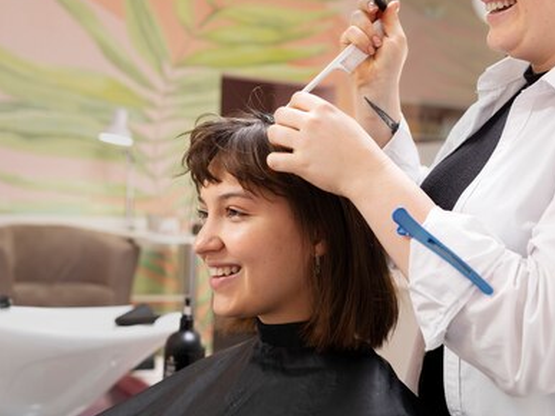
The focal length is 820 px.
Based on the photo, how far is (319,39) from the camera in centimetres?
663

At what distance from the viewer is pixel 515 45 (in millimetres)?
973

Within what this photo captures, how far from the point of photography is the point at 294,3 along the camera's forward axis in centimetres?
648

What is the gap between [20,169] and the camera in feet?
18.0

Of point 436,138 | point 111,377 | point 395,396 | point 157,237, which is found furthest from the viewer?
point 436,138

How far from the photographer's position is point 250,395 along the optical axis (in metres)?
1.25

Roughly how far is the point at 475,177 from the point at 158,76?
5097 millimetres

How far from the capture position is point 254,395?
1.24 m

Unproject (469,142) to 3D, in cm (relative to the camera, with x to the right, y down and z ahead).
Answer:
(28, -9, 117)

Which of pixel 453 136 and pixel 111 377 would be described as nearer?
pixel 453 136

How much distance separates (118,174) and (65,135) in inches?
18.2

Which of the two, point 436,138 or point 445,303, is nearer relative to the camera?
point 445,303

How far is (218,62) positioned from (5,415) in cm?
463

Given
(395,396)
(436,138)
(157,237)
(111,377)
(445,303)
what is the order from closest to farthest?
(445,303) < (395,396) < (111,377) < (157,237) < (436,138)

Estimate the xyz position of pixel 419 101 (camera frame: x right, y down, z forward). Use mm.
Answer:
(1137, -856, 6513)

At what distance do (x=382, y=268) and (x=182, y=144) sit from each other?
15.3 feet

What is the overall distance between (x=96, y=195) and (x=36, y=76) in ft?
2.99

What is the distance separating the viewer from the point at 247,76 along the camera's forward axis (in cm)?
629

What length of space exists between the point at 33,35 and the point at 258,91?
4.40 meters

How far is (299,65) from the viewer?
651 cm

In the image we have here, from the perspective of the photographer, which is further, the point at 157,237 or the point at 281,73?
the point at 281,73

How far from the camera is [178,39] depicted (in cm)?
601

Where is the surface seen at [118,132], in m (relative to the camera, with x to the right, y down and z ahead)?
(-1.05, -0.50, 5.39)
